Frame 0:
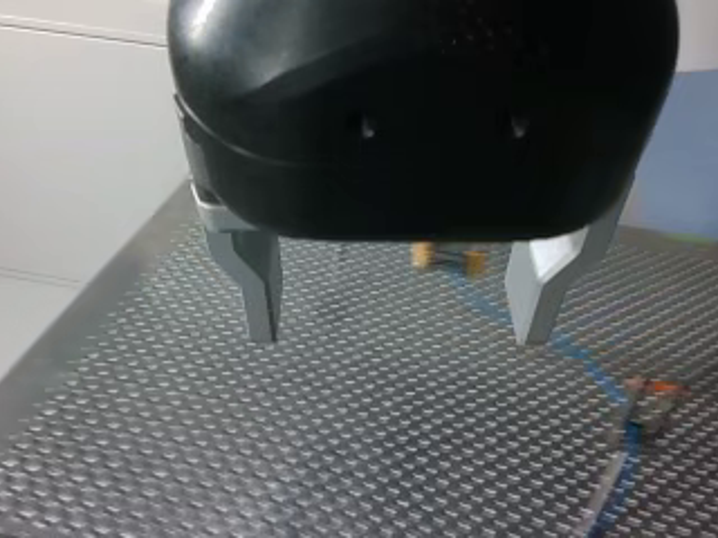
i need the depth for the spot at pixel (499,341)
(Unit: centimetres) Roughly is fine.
About 74 cm.

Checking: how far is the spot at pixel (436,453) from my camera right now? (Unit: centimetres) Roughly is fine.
About 60 cm.

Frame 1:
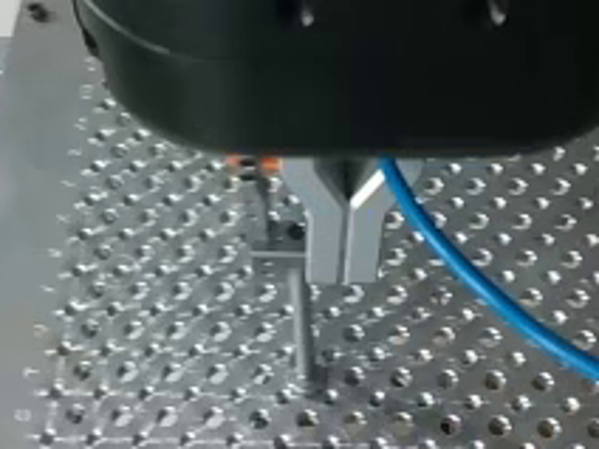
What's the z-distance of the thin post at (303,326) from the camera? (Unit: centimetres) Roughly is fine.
About 32 cm.

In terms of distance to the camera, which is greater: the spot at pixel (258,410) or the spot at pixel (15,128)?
The spot at pixel (15,128).

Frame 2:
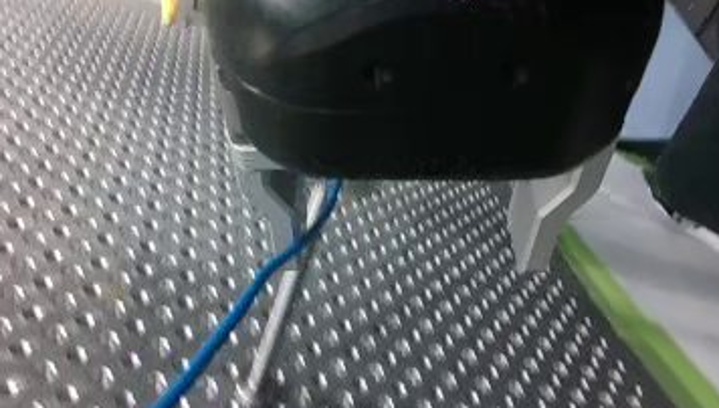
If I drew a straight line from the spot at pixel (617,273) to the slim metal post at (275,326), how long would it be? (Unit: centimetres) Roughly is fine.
About 36 cm.

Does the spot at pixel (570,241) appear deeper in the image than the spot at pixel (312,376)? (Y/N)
Y.

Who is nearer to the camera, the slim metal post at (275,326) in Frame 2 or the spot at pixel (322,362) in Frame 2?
The slim metal post at (275,326) in Frame 2.

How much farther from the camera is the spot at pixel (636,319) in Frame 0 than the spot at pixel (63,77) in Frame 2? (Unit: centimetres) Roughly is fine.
36 cm.

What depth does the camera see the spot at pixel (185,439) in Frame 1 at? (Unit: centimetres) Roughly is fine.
About 37 cm.

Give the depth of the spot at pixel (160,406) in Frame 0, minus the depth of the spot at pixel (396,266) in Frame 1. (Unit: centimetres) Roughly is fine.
22 cm.

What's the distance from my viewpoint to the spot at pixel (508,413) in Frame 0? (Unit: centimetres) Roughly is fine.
About 65 cm.

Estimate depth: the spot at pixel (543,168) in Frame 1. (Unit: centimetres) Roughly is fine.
About 43 cm.

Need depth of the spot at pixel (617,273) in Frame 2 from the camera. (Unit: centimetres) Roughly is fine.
About 50 cm.

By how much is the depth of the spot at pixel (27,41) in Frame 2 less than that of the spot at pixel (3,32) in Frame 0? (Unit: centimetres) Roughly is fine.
103 cm.

